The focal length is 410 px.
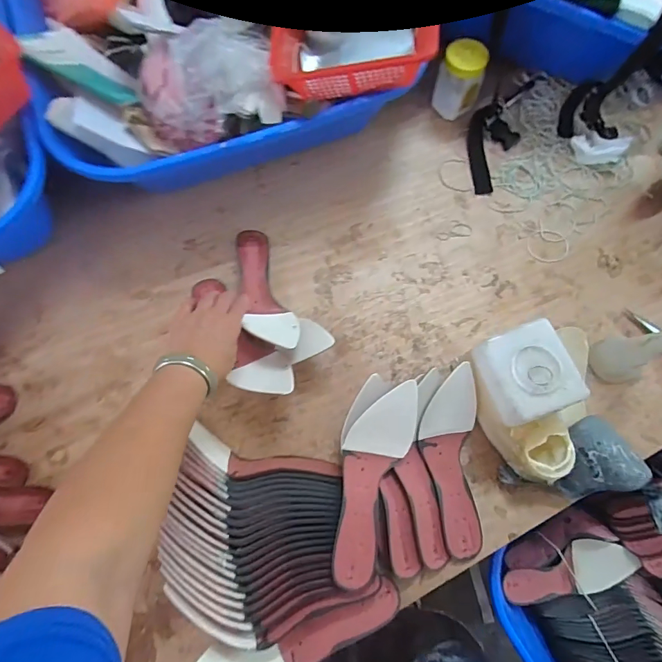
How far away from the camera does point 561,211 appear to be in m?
0.725

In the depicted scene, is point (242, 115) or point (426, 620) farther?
point (426, 620)

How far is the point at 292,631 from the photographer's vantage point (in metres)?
0.524

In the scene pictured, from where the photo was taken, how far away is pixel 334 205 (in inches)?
28.55

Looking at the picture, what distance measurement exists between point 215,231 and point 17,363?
1.226 feet

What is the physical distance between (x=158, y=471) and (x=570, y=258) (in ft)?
2.309

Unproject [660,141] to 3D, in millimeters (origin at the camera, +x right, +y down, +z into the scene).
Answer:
(628, -360, 772)

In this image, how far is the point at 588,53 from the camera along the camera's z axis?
2.285ft

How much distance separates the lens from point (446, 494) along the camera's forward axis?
1.830 ft

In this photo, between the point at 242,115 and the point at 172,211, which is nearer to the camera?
the point at 242,115

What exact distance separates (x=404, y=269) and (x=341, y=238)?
12.1cm

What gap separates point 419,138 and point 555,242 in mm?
314

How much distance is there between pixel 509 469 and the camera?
1.923ft

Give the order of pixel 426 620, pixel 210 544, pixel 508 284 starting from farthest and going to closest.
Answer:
pixel 426 620
pixel 508 284
pixel 210 544

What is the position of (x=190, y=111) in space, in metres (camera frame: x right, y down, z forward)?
(-0.188, -0.296, 0.546)

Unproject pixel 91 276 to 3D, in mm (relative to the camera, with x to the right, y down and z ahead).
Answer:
(-398, -90, 676)

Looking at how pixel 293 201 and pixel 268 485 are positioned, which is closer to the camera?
pixel 268 485

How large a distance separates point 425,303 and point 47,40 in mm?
730

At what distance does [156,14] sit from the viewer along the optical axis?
68.1cm

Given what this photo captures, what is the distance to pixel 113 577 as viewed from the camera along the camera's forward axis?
0.249m

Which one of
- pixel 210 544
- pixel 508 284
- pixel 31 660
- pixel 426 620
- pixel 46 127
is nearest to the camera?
pixel 31 660

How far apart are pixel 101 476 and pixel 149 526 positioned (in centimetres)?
5.1

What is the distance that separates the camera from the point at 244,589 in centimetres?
47.8
